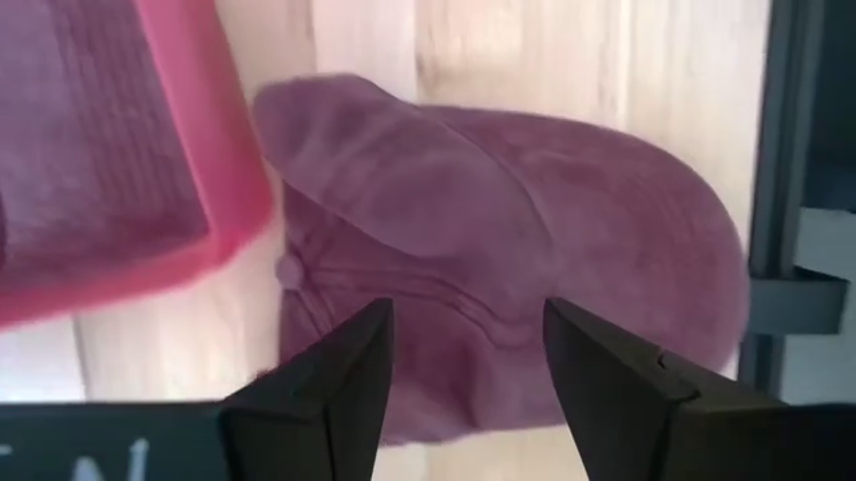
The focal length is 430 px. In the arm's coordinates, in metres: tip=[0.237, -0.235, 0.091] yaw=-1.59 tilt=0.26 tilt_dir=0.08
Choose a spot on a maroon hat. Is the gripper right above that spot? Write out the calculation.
Maroon hat: at (508, 254)
Spot straight below the gripper: (462, 279)
Gap right in the image ≈ 0.017 m
Gap up in the image ≈ 0.010 m
Image right, in the arm's axes = (cos(yaw), sin(yaw)) = (cos(-1.59), sin(-1.59)) = (-0.019, -1.000)
Image up, in the arm's axes = (-sin(yaw), cos(yaw)) = (1.000, -0.019)
Move = gap right * image right + gap up * image up = 0.017 * (-0.019, -1.000) + 0.010 * (1.000, -0.019) = (0.010, -0.017) m
Target = tip + move = (0.237, -0.235) + (0.010, -0.017) = (0.247, -0.252) m
Length of the move = sqrt(0.010^2 + (-0.017)^2) = 0.01972 m
Lined up (within 0.02 m)? 0.01972 < 0.02, so yes
